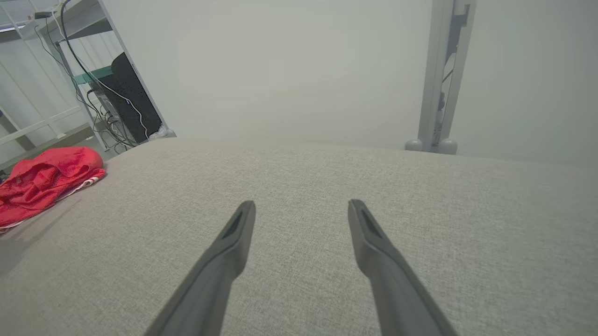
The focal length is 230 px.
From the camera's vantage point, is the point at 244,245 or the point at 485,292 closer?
the point at 244,245

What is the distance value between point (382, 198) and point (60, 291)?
31.9cm

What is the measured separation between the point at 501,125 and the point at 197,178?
1.934 ft

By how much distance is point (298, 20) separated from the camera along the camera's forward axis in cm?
51.7

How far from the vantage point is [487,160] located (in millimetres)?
261

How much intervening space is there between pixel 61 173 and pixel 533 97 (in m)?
0.858

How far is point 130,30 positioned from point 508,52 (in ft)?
3.413

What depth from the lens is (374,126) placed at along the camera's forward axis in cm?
58.4

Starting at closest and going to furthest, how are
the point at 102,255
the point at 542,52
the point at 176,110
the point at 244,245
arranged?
the point at 244,245 < the point at 102,255 < the point at 542,52 < the point at 176,110

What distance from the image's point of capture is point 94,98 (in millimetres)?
1446

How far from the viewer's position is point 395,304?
6.3 centimetres

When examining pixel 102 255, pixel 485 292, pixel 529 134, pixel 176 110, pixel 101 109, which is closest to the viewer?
pixel 485 292

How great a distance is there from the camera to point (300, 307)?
151mm

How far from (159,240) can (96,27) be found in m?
1.356

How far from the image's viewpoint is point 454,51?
434 millimetres

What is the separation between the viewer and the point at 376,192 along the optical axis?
9.22 inches

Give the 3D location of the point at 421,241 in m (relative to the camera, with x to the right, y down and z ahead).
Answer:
(0.095, 0.045, 0.176)

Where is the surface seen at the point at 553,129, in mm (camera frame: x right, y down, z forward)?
(494, -105, 422)

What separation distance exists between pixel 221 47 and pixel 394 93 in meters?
0.485

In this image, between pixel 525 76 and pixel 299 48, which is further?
pixel 299 48

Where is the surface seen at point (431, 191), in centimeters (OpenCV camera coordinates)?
(13.0, 0.7, 22.4)

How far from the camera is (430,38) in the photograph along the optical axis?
434 mm

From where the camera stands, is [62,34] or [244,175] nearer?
[244,175]
